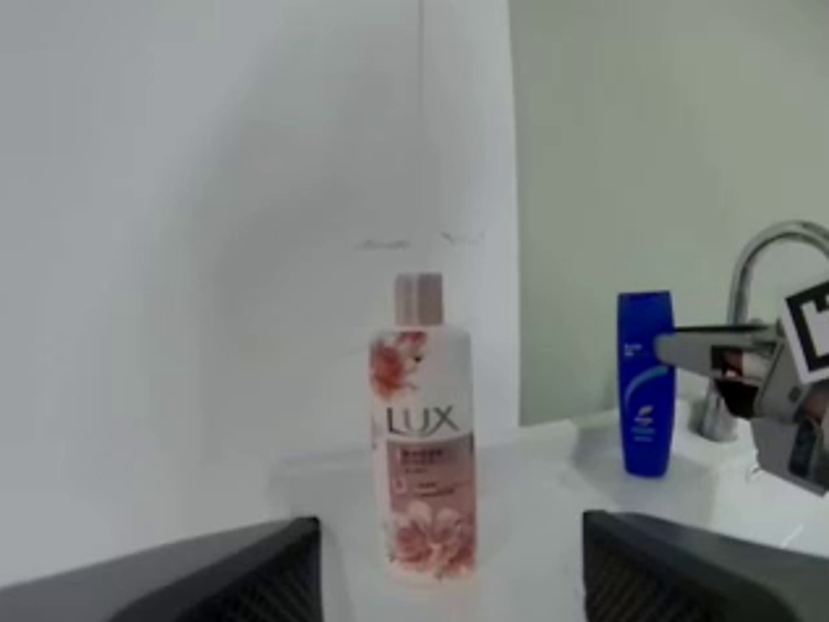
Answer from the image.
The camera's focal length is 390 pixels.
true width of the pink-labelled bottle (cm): 6.4
